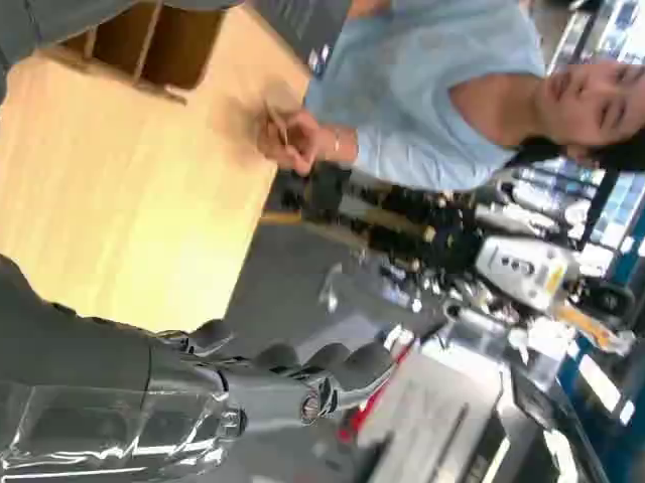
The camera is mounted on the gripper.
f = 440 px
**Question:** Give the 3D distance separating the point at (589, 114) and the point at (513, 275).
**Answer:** Around 1272 mm

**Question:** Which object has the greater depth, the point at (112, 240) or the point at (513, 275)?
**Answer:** The point at (513, 275)

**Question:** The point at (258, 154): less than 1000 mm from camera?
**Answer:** Yes

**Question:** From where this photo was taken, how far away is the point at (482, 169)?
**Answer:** Around 916 mm

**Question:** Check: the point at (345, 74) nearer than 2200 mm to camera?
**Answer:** Yes

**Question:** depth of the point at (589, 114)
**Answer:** Around 764 mm

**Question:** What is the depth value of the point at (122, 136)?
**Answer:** Around 381 mm

